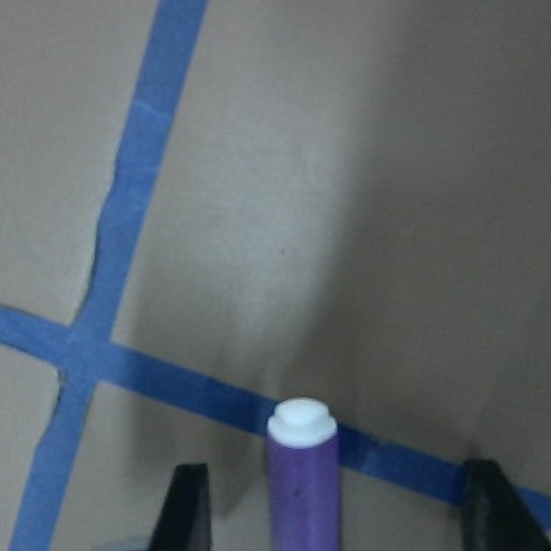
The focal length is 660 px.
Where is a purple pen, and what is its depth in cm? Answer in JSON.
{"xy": [303, 441], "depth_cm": 14.1}
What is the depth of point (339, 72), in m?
0.14
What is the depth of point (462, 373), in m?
0.15
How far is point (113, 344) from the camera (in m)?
0.15
